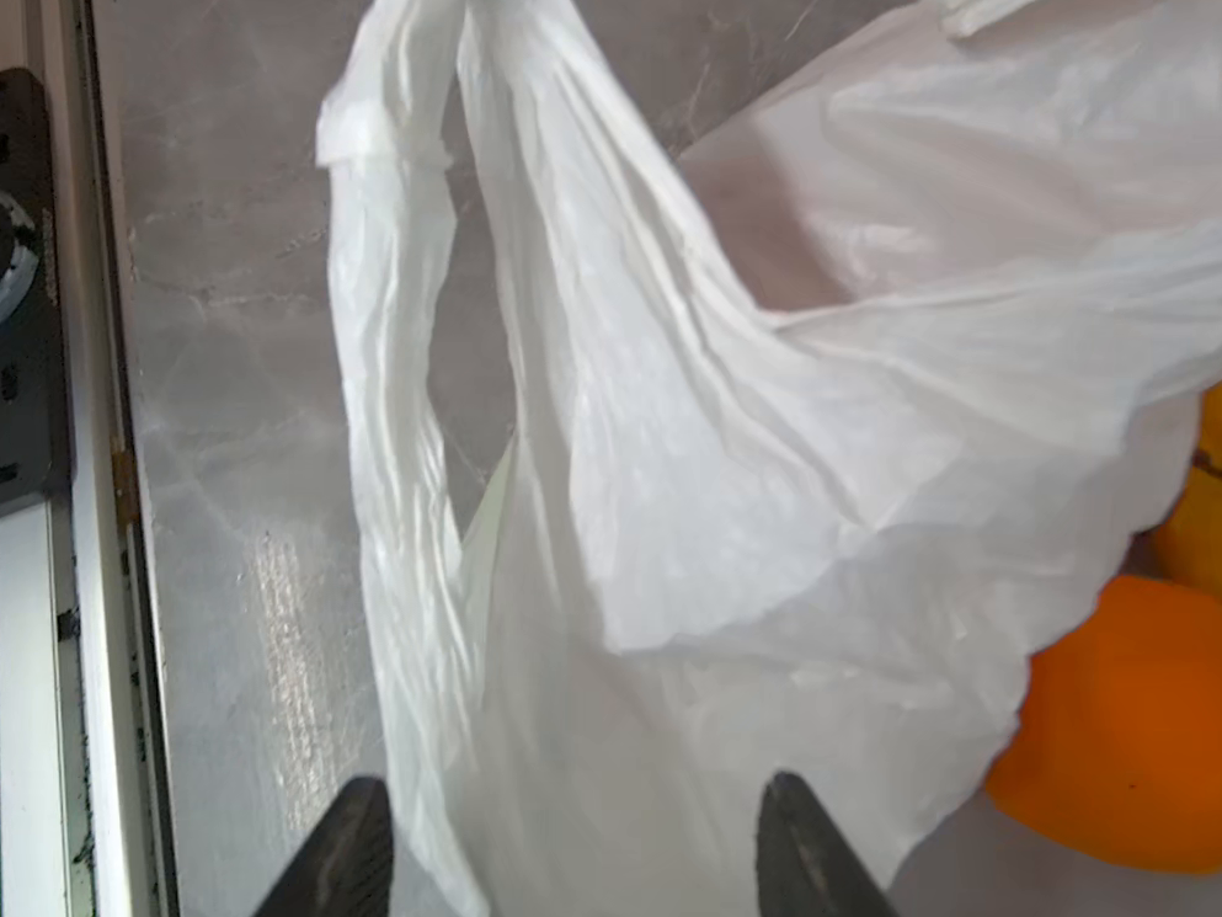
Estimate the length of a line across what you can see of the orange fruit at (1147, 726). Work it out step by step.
Physical size ~ 6.7 cm
Edges: (1097, 857), (1199, 593)
Apparent size = sqrt((1199 - 1097)**2 + (857 - 593)**2) = 283 px
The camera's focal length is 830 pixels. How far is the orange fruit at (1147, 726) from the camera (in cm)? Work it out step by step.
Depth = focal length * physical size / apparent size = 830 * 6.7 / 283 = 19.7 cm
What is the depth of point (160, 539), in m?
0.297
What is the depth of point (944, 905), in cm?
23.2
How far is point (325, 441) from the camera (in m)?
0.306
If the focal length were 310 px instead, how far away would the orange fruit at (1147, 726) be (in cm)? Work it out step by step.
Depth = focal length * physical size / apparent size = 310 * 6.7 / 283 = 7.3 cm
